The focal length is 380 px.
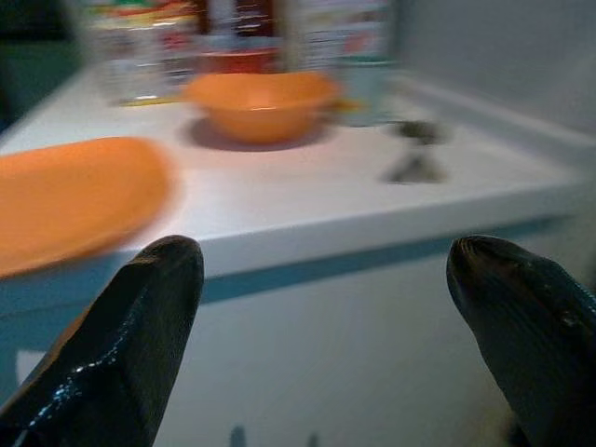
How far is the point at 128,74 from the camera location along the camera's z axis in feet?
1.89

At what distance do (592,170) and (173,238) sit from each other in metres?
0.40

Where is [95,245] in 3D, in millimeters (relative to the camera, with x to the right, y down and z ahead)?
(-123, 15, 228)

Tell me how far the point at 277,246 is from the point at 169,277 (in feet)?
0.67

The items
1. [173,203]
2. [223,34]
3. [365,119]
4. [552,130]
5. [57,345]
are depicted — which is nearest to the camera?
[57,345]

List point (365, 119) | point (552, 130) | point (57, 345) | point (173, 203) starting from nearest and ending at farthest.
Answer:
point (57, 345) → point (173, 203) → point (552, 130) → point (365, 119)

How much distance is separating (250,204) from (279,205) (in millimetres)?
24

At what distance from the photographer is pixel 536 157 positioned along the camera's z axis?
0.39 meters

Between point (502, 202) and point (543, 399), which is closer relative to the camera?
point (543, 399)

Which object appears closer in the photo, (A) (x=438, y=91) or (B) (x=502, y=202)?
(B) (x=502, y=202)

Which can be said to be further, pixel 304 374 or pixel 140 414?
pixel 304 374

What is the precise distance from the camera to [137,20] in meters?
0.56

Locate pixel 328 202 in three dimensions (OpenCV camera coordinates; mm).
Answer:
(25, -15, 309)

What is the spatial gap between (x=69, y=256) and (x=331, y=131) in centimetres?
33.4

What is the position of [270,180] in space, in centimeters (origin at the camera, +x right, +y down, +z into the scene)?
(-2.5, -3.7, 34.7)

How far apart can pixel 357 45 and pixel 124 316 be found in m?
0.58

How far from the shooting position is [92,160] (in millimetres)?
367

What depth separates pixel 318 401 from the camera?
1.387ft

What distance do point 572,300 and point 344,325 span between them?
12.44 inches

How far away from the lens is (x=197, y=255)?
0.321ft

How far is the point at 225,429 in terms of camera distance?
15.84 inches

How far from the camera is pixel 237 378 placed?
1.197 feet

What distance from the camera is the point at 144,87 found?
0.59m
